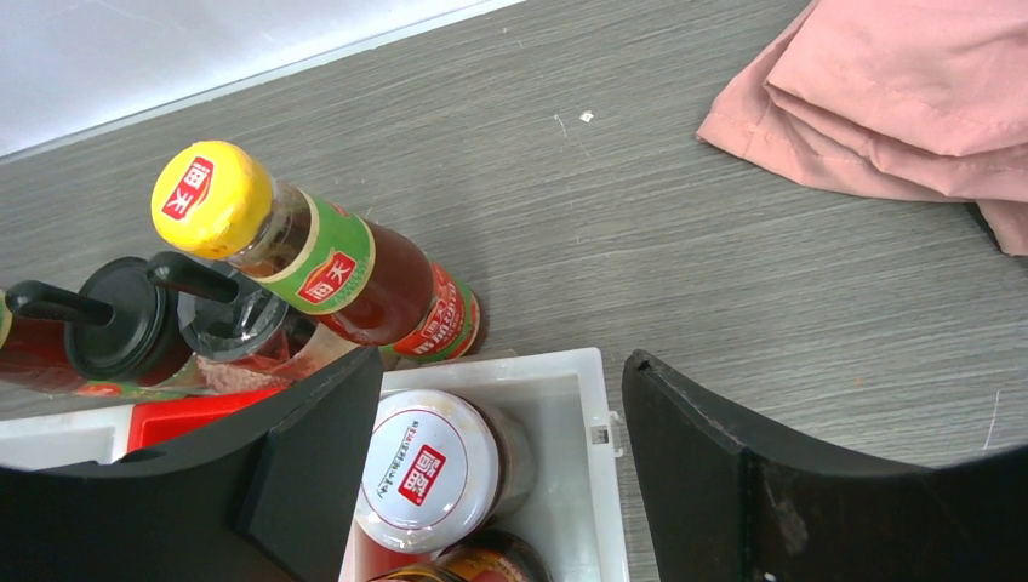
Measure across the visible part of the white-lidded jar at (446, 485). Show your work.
True span ≈ 5.6 cm
Opposite edges: (432, 551), (466, 400)
Span in the image = √((466 - 432)² + (551 - 400)²) = 155 px
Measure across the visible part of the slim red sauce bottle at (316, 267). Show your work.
True span ≈ 3.8 cm
Opposite edges: (295, 307), (346, 212)
Span in the image = √((346 - 295)² + (307 - 212)²) = 108 px
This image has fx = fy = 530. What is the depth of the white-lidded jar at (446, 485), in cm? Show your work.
Distance = focal length × true span / span in the image = 530 × 5.6 / 155 = 19.1 cm
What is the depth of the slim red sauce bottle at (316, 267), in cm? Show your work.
Distance = focal length × true span / span in the image = 530 × 3.8 / 108 = 18.6 cm
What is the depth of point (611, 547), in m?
0.196
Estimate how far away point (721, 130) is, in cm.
29.3
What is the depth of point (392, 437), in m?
0.206
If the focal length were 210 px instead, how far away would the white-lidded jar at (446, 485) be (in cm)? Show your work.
Distance = focal length × true span / span in the image = 210 × 5.6 / 155 = 7.6 cm
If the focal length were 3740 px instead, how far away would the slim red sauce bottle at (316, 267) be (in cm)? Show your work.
Distance = focal length × true span / span in the image = 3740 × 3.8 / 108 = 131.6 cm
